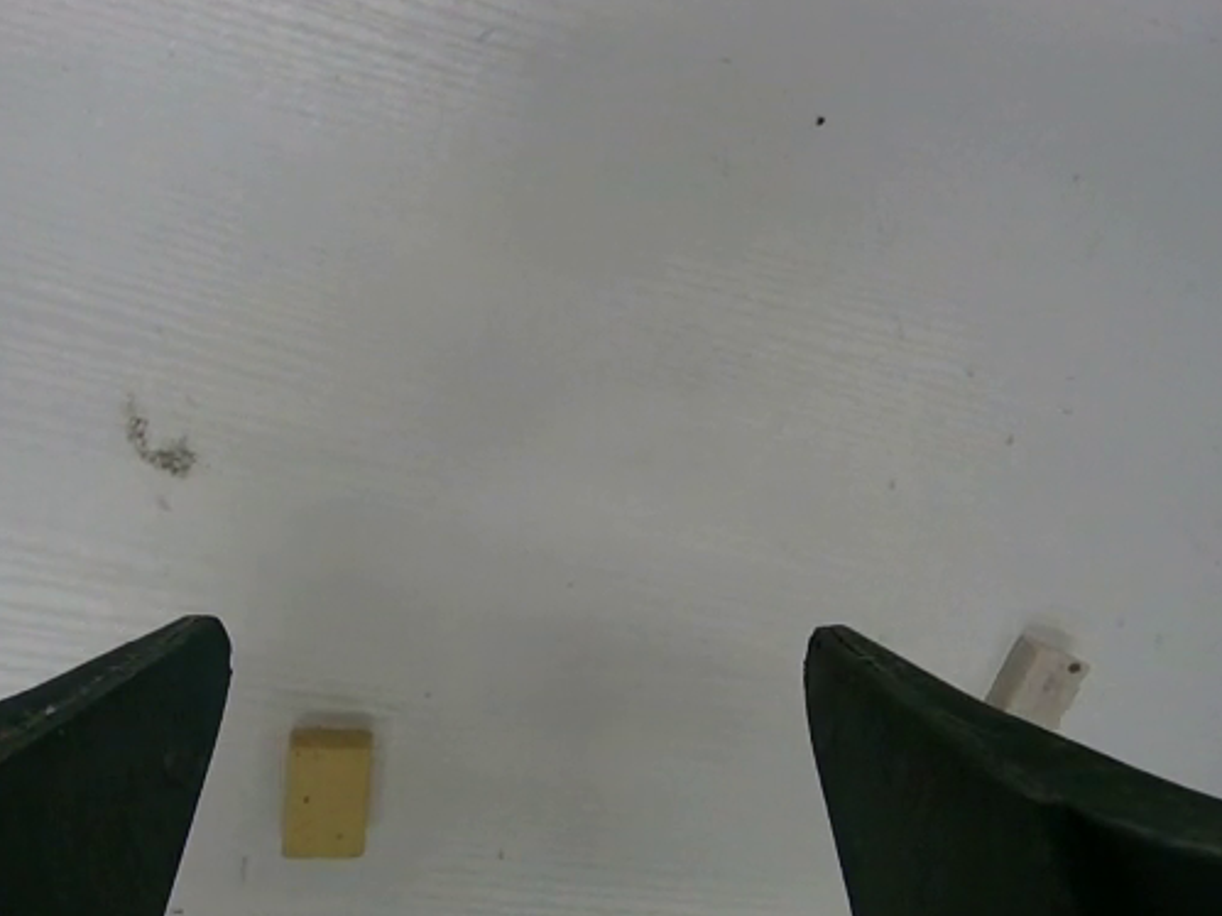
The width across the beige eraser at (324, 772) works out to 0.02 metres.
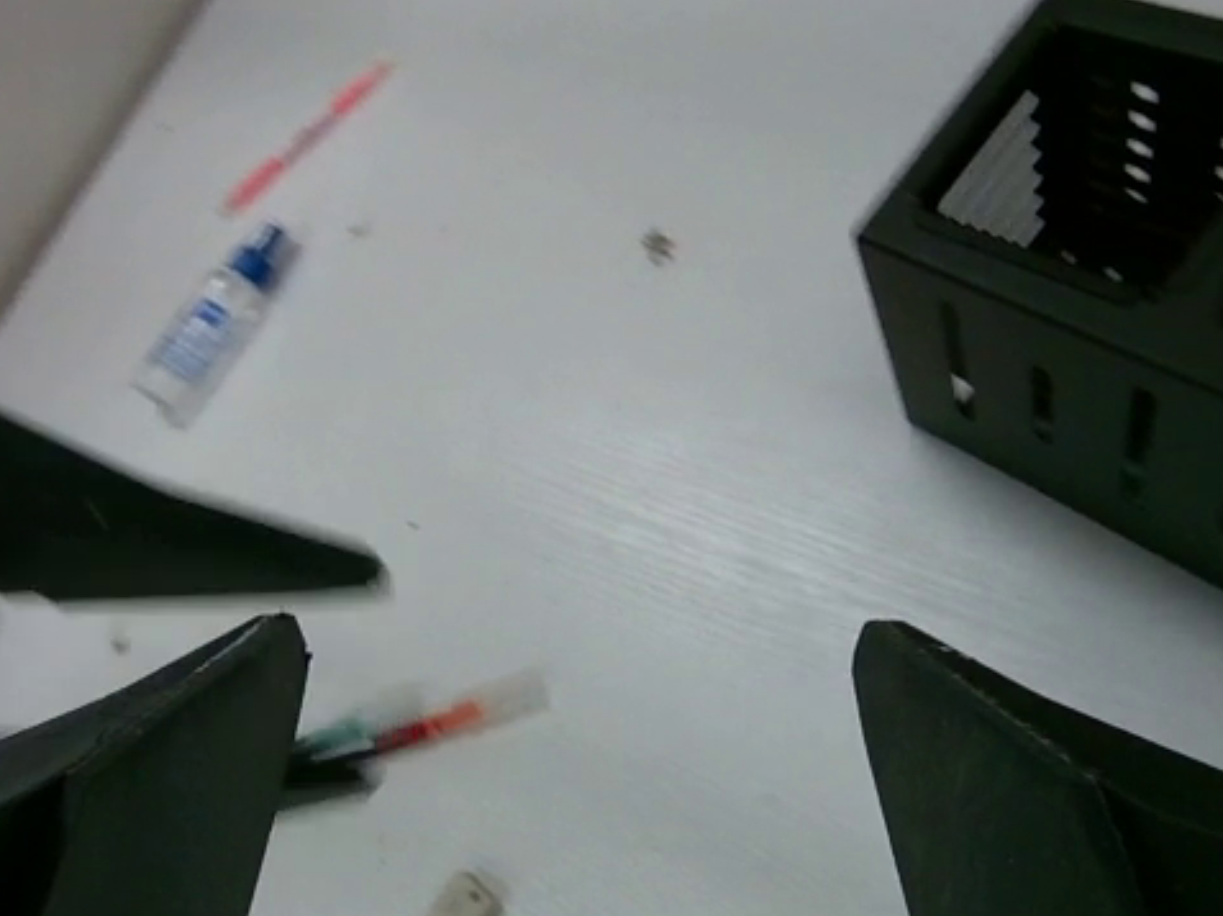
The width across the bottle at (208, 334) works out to 0.04 metres.
